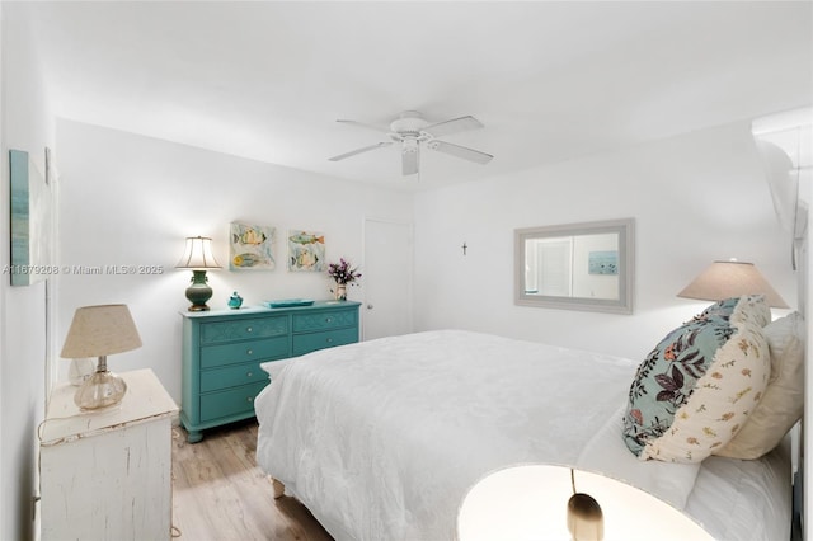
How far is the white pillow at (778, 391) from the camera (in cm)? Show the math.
Edges: (800, 314), (743, 460)
Physical size: about 39.8 cm
Apparent size = sqrt((800 - 743)^2 + (460 - 314)^2) = 157 px
Focal length: about 350 px
Distance = focal length * physical size / apparent size = 350 * 39.8 / 157 = 88.7 cm
